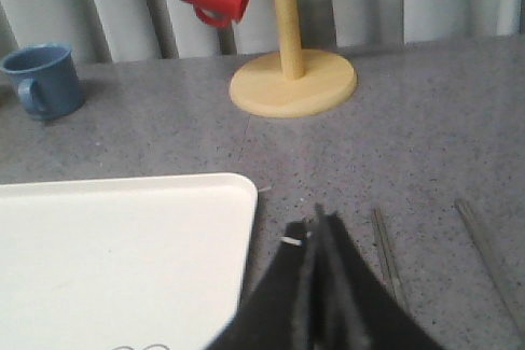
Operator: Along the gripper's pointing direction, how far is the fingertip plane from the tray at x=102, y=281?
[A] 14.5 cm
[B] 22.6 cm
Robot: B
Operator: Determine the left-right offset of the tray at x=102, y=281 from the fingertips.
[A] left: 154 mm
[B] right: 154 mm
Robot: A
